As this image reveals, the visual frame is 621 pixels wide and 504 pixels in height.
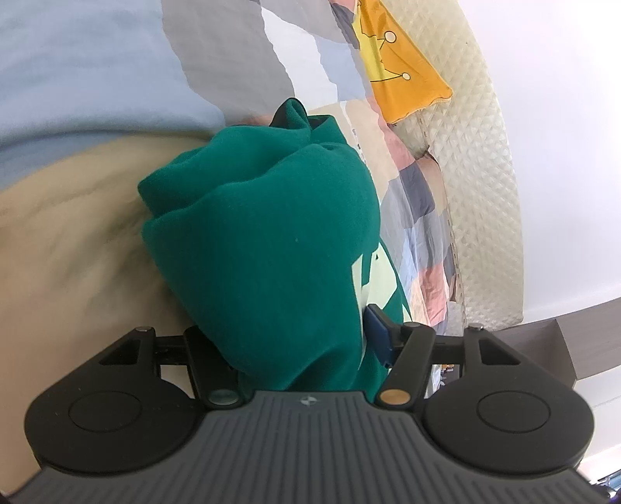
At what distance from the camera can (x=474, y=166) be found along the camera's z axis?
1.042 meters

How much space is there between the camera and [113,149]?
0.113 metres

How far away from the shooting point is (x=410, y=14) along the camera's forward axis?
852mm

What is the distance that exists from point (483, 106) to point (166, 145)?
121.5 centimetres

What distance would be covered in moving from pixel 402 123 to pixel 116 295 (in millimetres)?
1157

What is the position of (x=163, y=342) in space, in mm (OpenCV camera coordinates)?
(-50, 34, 87)

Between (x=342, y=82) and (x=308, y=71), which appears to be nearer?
(x=308, y=71)

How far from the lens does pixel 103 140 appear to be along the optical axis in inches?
4.26

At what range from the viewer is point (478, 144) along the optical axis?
3.281 feet

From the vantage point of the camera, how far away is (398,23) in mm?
881

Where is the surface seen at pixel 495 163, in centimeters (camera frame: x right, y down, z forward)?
(77.6, -33.4, 101.1)

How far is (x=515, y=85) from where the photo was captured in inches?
34.72

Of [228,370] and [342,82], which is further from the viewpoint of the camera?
[342,82]

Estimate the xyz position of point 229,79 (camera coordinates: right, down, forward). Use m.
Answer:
(-0.066, -0.134, 0.206)

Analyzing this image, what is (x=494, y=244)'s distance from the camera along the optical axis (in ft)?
3.724

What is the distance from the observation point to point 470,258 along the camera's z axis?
1192 millimetres

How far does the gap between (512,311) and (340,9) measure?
154.6 centimetres

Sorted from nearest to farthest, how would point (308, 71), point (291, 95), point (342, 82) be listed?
point (291, 95) → point (308, 71) → point (342, 82)

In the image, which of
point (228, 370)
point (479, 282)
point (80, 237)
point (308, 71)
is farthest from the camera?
point (479, 282)

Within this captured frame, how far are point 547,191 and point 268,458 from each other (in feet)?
4.916

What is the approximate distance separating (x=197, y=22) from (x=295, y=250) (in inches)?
8.65

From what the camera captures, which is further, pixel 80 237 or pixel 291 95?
pixel 291 95

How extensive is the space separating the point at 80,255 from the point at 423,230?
894 mm
